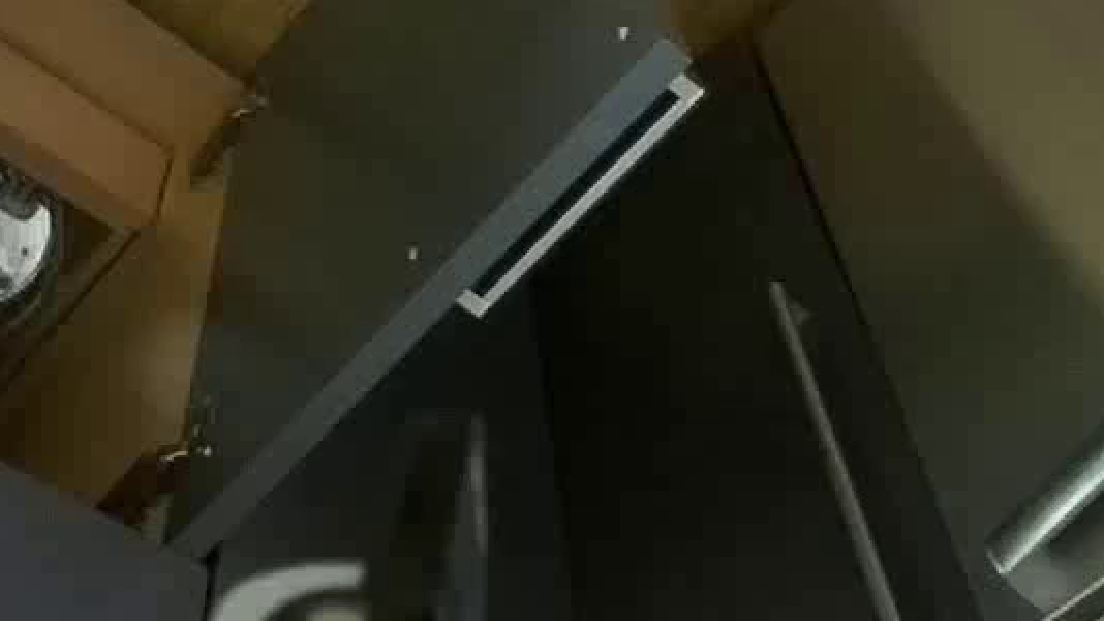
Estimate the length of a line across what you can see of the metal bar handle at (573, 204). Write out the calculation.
True span ≈ 16.7 cm
Edge pixels: (468, 311), (695, 81)
Span in the image = √((695 − 468)² + (311 − 81)²) = 323 px
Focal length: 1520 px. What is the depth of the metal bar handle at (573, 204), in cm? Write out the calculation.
Distance = focal length × true span ÷ span in the image = 1520 × 16.7 ÷ 323 = 78.6 cm
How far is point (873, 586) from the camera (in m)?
0.80
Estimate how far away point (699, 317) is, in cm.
114.3
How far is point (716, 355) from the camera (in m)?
1.09
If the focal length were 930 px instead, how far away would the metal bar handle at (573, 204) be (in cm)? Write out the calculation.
Distance = focal length × true span ÷ span in the image = 930 × 16.7 ÷ 323 = 48.1 cm
